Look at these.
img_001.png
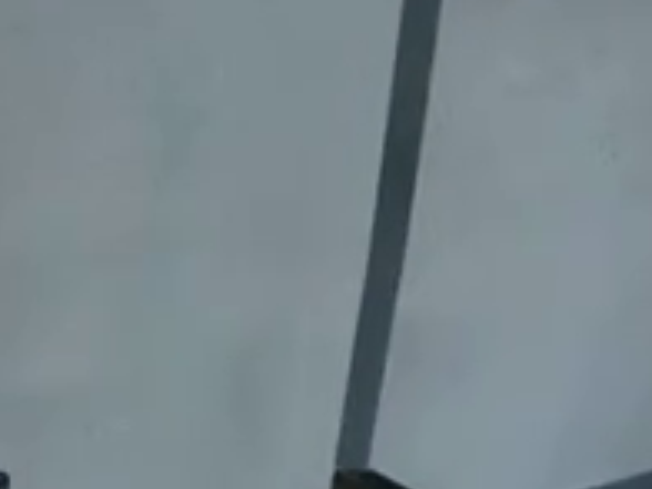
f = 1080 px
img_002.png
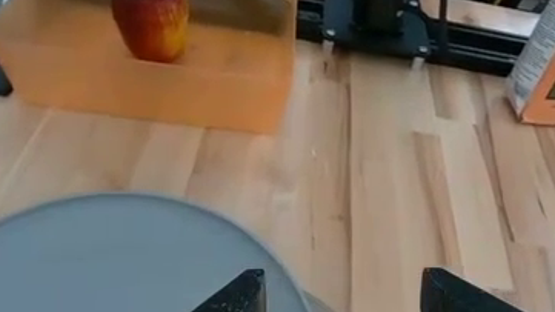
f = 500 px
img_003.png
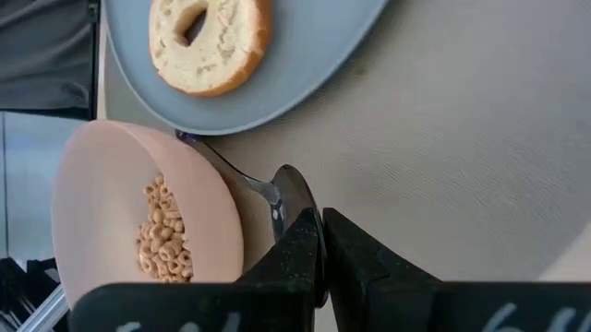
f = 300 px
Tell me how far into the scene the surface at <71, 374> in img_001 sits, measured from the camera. Roughly 1.21 meters
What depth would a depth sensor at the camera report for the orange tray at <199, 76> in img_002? Roughly 0.43 meters
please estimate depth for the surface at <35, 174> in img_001 Roughly 1.12 meters
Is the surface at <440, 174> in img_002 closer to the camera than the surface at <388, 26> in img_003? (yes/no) No
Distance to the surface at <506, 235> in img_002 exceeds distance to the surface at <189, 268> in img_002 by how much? Roughly 0.07 meters
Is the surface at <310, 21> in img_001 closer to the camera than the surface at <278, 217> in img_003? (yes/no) No
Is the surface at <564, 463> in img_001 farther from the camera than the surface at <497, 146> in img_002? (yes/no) Yes
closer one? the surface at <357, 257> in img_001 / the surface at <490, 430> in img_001 The surface at <357, 257> in img_001
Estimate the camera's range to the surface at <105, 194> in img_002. Roughly 0.38 meters
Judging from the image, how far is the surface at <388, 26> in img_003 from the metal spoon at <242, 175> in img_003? Roughly 0.12 meters
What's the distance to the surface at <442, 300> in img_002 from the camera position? Roughly 0.09 meters
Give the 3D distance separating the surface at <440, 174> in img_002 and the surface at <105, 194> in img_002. Roughly 0.30 meters
